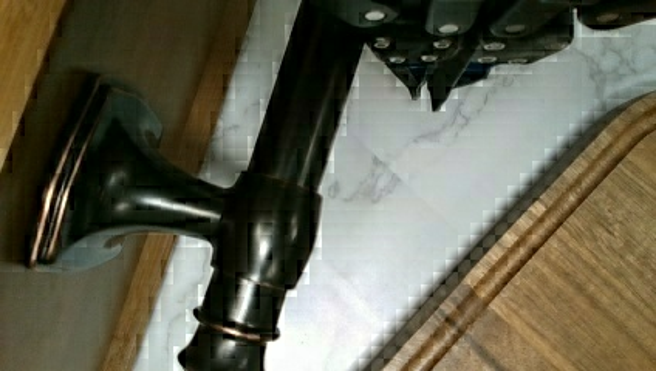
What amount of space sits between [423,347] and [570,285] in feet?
0.22

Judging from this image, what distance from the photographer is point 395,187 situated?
8.34 inches

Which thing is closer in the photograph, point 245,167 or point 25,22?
point 25,22

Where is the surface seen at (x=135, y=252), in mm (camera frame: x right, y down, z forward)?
(-75, 27, 180)

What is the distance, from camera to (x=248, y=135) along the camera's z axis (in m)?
0.21

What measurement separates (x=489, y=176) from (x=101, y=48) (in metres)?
0.17

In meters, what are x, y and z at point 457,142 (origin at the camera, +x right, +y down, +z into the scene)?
(0.055, -0.017, 0.215)

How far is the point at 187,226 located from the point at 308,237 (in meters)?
0.03

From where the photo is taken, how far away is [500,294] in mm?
195

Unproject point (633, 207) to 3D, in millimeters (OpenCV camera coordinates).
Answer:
(126, 12, 203)

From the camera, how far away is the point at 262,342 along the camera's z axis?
0.396 feet

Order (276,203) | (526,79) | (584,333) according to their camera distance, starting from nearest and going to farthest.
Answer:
1. (276,203)
2. (584,333)
3. (526,79)

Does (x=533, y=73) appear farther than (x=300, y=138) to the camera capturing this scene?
Yes

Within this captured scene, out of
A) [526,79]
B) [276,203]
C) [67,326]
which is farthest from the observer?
[526,79]

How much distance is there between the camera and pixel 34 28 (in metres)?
0.08

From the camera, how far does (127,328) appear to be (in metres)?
0.19

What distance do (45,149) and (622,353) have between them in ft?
0.71

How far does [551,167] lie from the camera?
21.3 centimetres

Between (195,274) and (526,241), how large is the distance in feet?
0.46

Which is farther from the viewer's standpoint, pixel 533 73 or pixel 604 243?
pixel 533 73

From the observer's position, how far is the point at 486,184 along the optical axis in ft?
0.70

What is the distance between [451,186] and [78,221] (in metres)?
0.15

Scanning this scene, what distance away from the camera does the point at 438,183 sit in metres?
0.21
